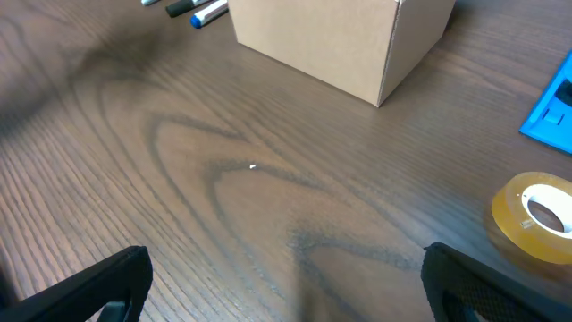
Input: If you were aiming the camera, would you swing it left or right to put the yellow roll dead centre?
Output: Right.
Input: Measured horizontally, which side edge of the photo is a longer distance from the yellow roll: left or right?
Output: Left.
